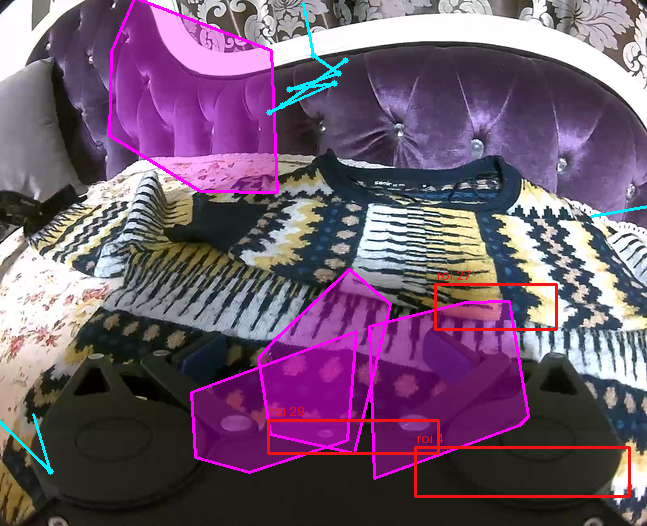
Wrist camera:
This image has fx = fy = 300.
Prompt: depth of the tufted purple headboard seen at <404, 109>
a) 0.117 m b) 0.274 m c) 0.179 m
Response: b

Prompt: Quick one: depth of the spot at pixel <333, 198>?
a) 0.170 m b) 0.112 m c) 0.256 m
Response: c

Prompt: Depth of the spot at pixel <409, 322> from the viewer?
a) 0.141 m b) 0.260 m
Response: a

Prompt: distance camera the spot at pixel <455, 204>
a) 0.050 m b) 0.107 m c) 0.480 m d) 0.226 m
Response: d

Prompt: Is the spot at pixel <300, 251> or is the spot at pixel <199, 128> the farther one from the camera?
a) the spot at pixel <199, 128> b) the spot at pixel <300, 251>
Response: a

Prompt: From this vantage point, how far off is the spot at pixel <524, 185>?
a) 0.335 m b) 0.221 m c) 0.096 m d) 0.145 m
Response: b

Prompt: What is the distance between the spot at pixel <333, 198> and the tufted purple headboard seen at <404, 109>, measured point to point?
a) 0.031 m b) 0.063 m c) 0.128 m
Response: c

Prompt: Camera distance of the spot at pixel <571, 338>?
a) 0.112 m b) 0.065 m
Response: a

